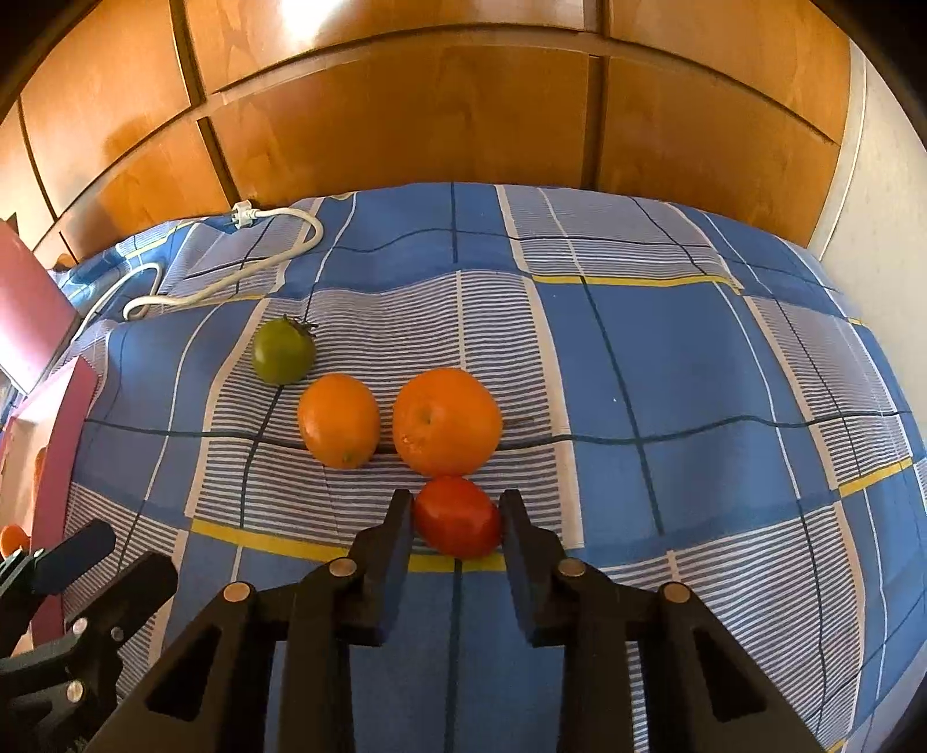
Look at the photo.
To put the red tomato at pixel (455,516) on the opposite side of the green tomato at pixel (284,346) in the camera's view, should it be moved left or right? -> left
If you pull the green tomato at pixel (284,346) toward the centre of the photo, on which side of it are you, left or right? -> right
